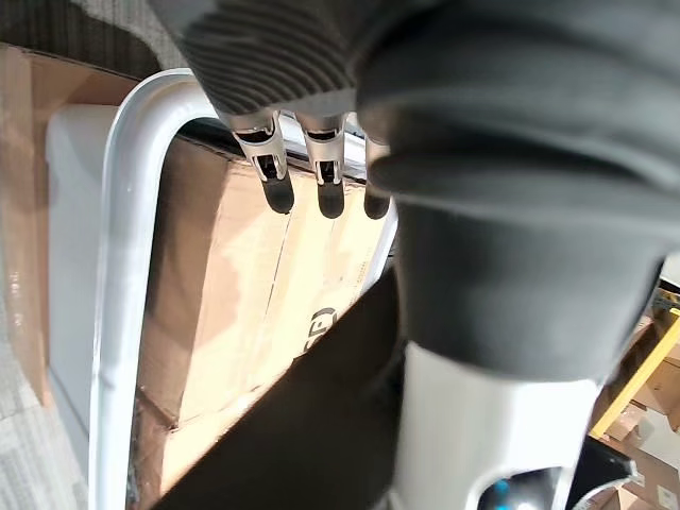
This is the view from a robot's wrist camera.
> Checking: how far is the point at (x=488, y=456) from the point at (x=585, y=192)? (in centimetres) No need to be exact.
4 cm
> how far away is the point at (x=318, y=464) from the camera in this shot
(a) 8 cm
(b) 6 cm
a
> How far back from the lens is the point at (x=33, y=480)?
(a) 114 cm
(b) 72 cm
b
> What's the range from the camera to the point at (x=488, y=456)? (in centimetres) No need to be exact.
5 cm
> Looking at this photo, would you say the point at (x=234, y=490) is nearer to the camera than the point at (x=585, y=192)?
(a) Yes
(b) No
b
